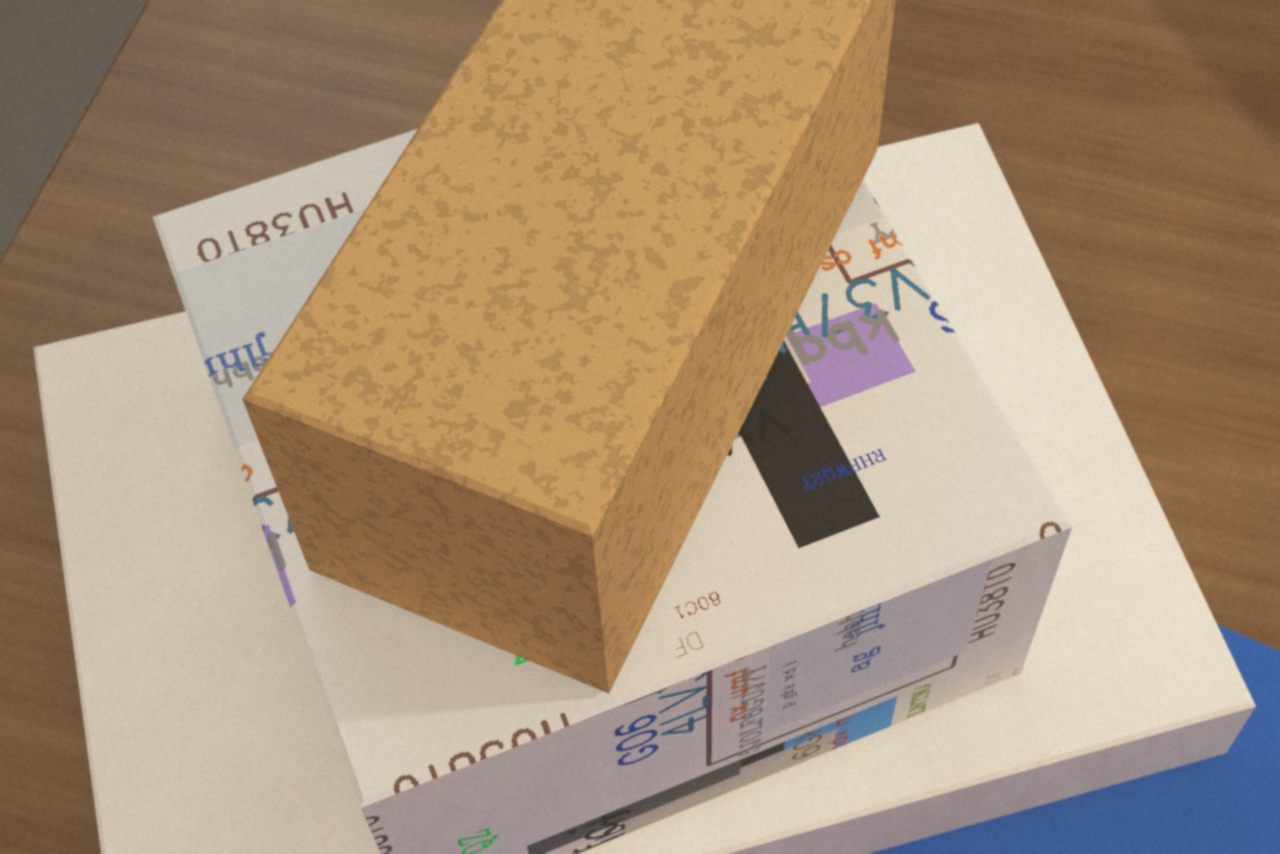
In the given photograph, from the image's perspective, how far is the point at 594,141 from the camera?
24.4 cm

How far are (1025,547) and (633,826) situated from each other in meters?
0.077

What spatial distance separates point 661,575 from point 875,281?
0.060 metres

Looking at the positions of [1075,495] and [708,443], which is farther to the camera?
[1075,495]

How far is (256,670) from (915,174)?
0.153 meters

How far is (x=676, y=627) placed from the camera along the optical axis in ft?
0.854

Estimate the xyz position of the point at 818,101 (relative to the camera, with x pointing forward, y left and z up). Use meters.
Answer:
(0.248, -0.023, 0.042)

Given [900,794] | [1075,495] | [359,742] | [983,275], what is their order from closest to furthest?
1. [359,742]
2. [900,794]
3. [1075,495]
4. [983,275]

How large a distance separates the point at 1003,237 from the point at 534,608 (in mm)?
152

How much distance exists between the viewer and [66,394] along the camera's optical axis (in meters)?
0.344

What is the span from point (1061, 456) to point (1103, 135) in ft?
0.317

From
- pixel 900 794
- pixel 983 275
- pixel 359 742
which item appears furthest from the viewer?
pixel 983 275

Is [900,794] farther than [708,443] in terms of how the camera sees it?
Yes

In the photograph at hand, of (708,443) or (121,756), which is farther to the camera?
(121,756)

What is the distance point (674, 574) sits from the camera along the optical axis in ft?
0.867

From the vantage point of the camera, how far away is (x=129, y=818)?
303 millimetres

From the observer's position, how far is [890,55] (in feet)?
1.351

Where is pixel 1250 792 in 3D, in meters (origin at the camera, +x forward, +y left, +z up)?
(0.323, -0.102, -0.061)

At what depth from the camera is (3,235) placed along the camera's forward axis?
153.2 cm

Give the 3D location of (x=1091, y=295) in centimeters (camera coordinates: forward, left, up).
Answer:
(37.9, -8.9, 2.6)

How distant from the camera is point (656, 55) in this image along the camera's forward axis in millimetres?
251

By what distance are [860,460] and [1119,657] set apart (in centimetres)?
6.9

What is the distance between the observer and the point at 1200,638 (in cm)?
31.4
